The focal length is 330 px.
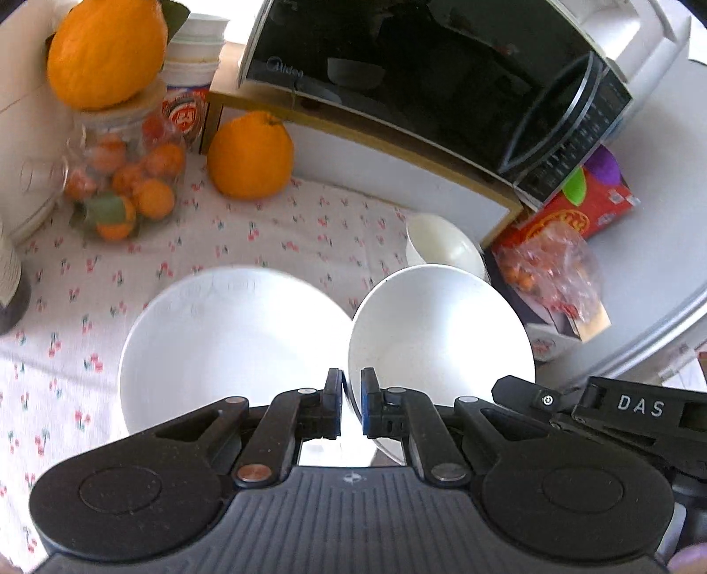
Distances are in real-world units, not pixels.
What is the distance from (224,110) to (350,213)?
0.666 feet

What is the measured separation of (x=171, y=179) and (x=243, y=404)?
25.3cm

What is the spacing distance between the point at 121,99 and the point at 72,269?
0.475ft

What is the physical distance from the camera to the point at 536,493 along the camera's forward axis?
47 mm

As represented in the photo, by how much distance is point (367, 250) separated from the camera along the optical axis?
0.37 metres

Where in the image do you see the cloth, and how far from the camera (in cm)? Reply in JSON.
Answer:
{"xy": [283, 230], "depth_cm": 33.1}

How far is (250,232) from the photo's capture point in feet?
1.02

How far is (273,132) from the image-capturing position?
11.29 inches

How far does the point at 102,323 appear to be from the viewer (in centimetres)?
19.8

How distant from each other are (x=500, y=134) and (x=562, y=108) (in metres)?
0.09

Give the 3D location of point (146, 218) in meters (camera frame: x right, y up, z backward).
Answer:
(-0.188, 0.076, -0.256)

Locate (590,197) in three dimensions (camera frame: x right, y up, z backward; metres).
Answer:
(0.472, 0.204, -0.499)

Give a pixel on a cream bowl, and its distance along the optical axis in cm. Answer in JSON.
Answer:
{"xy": [442, 247], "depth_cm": 41.4}

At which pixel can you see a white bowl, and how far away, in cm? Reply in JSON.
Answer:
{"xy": [442, 345], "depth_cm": 19.9}

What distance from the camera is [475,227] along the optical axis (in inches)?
20.18

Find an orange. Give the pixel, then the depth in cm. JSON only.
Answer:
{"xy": [250, 156], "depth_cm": 28.7}

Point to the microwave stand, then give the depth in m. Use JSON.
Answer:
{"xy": [398, 146], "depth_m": 0.393}

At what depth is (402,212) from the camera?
0.45 meters

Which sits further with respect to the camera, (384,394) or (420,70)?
(420,70)

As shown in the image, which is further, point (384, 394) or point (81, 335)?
point (81, 335)

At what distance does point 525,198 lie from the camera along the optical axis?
0.48 m

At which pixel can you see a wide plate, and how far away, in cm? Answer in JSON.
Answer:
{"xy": [230, 340], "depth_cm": 22.6}

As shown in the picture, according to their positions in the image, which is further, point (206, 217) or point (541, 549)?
point (206, 217)
